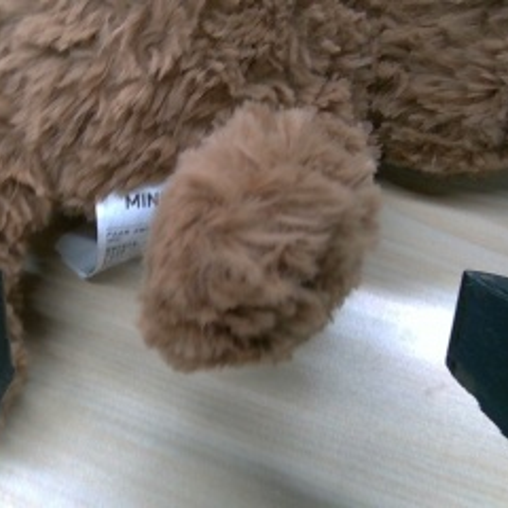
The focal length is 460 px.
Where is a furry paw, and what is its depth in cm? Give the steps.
Pixel: (259, 238)
Opposite edges: (252, 360), (272, 111)
Size in pixels = sqrt((272 - 252)^2 + (360 - 111)^2) = 250 px
Real size ≈ 5.3 cm
Distance from the camera = focal length * real size / size in pixels = 460 * 5.3 / 250 = 9.8 cm
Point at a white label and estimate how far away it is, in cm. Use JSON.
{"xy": [125, 223], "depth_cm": 15.6}
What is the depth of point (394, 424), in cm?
14.2
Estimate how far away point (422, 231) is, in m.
0.17
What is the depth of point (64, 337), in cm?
16.6
